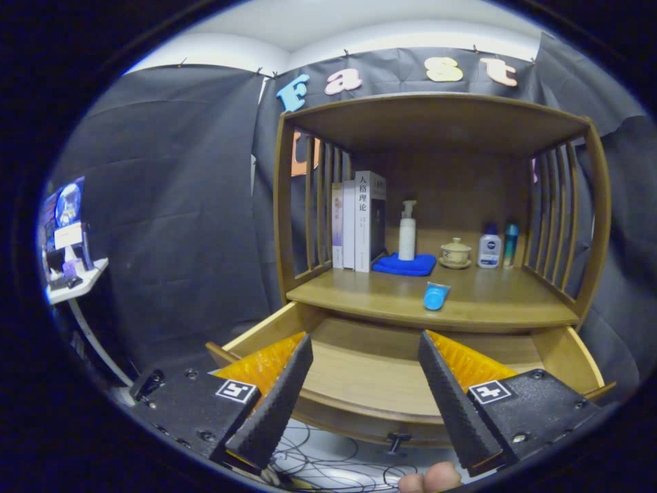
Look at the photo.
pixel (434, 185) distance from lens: 546 millimetres.
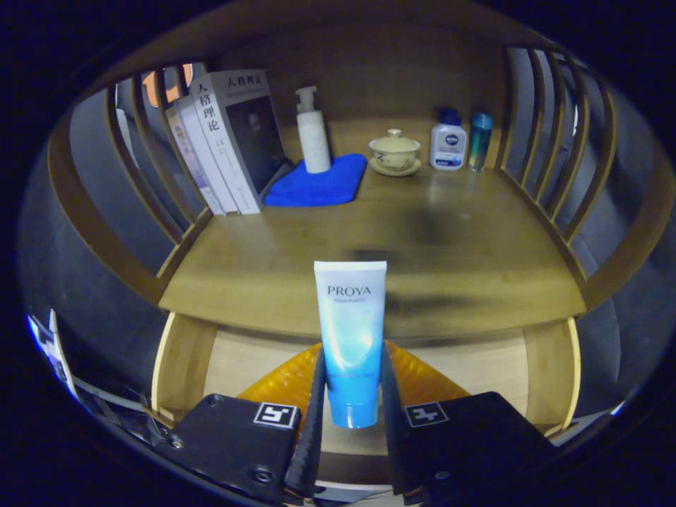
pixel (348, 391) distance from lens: 109 millimetres.
